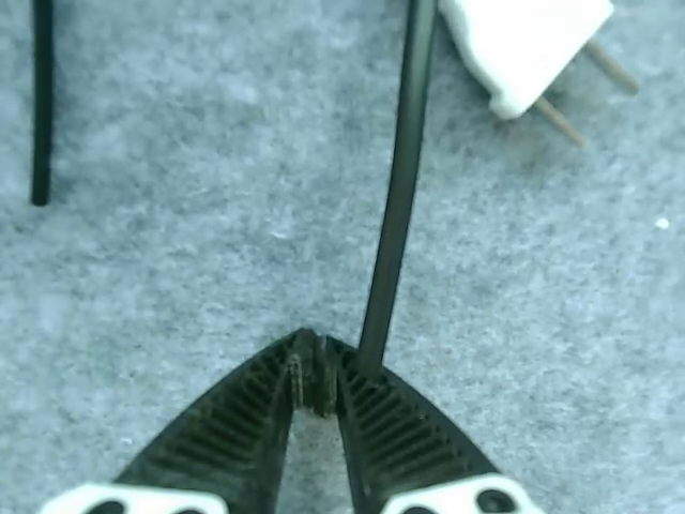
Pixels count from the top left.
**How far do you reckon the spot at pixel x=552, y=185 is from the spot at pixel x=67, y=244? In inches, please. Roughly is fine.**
about 4 in

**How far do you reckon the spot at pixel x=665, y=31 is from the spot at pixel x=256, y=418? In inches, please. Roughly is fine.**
about 4 in

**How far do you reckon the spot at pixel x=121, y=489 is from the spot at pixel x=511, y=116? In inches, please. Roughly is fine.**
about 4 in

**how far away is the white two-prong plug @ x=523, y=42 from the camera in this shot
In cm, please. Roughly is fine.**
about 8 cm

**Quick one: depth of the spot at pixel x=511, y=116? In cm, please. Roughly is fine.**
about 9 cm

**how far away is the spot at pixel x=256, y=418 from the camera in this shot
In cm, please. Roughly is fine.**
about 9 cm

